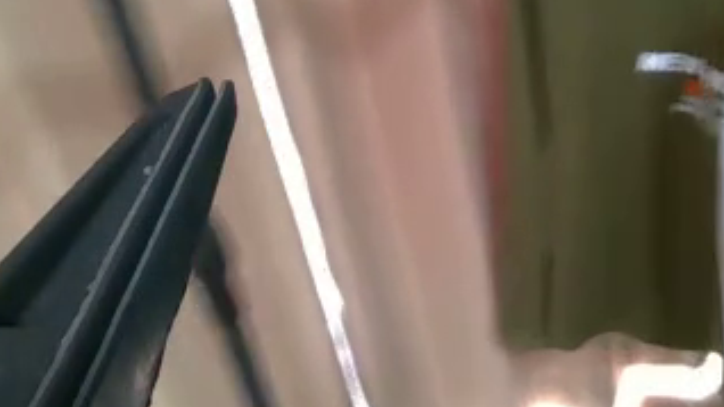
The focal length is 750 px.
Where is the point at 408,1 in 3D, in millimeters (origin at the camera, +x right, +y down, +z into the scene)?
(52, -218, 769)

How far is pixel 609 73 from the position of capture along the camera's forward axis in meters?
0.678

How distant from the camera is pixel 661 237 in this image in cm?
76.5

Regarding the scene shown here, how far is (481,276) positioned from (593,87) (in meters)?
0.385

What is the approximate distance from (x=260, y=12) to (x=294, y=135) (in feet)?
0.466

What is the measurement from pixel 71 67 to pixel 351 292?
0.422 meters

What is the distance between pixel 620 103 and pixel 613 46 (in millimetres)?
62

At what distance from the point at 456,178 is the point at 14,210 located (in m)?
0.479

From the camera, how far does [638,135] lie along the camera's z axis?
2.341 ft

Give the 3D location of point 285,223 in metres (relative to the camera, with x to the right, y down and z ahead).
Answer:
(-0.083, 0.020, 0.857)

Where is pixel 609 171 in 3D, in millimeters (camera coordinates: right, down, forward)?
(254, -33, 729)

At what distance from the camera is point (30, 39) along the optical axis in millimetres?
671

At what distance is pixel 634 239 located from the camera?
77.6cm

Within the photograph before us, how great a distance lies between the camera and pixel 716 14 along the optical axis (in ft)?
1.944

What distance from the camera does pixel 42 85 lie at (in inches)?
27.30

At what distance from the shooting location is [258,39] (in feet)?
2.417

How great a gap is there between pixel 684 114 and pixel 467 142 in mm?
279

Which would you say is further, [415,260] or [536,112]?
[415,260]

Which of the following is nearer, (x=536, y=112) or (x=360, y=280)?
(x=536, y=112)

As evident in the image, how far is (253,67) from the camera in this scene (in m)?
0.752
